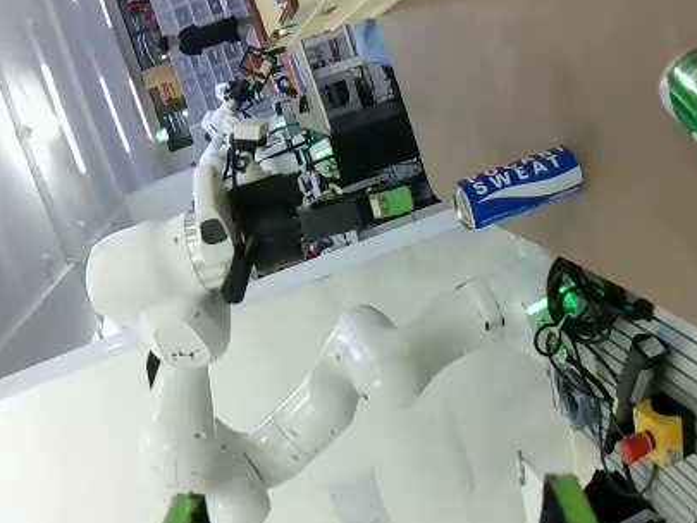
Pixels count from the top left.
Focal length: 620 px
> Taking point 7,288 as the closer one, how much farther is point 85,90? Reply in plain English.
Around 2.29 m deeper.
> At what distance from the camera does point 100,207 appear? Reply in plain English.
The depth is 4.85 m.
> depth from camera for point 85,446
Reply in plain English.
That's 1.96 m.
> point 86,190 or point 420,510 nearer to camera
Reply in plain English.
The nearer one is point 420,510.
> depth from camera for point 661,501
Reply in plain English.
The camera is 0.89 m from point 661,501.
